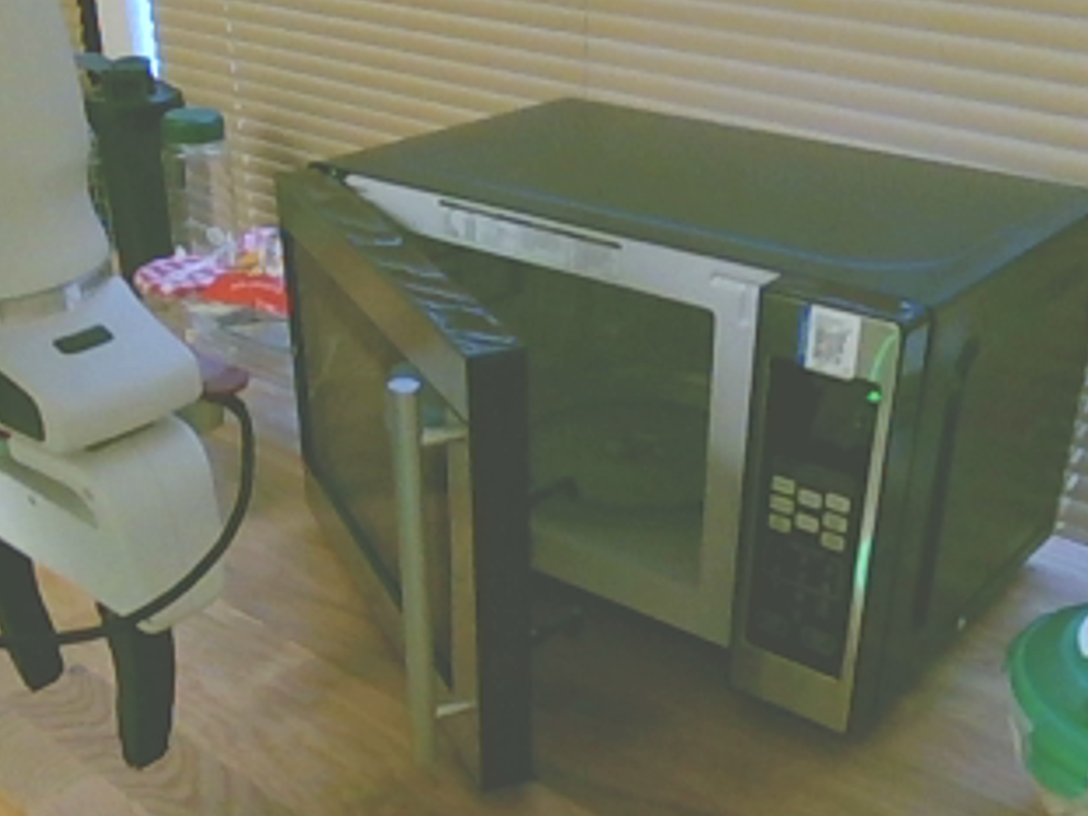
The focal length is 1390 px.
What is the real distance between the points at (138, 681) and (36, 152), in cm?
22.1
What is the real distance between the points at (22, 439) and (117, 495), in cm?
4.9
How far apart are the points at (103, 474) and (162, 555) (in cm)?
3.9
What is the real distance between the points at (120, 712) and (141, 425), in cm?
15.3
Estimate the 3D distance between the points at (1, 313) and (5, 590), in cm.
17.6
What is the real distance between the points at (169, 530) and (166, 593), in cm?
2.5
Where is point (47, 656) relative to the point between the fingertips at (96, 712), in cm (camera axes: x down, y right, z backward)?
-2.5, -2.9, -1.7
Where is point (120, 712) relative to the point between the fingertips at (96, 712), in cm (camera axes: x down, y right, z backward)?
-0.5, 2.6, 4.7
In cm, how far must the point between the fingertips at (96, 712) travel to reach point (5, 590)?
7.0
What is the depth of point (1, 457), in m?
0.571
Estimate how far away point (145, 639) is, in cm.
58.3
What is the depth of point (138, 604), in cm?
53.3
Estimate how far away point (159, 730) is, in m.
0.620
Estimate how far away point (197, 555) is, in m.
0.536
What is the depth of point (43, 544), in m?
0.571
